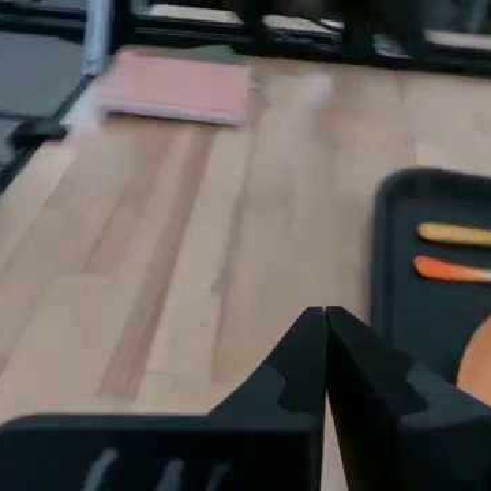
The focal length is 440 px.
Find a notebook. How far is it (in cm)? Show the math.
Pixel: (154, 86)
Opposite edges: (104, 79), (249, 97)
Apparent size = √((249 - 104)² + (97 - 79)²) = 146 px
True size ≈ 18.1 cm
Depth = focal length × true size / apparent size = 440 × 18.1 / 146 = 54.5 cm
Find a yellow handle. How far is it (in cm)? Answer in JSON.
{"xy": [438, 232], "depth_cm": 40.4}
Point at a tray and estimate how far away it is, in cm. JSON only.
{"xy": [430, 313], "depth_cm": 35.2}
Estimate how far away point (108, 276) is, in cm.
35.3
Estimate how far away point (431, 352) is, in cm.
32.5
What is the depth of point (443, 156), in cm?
51.3
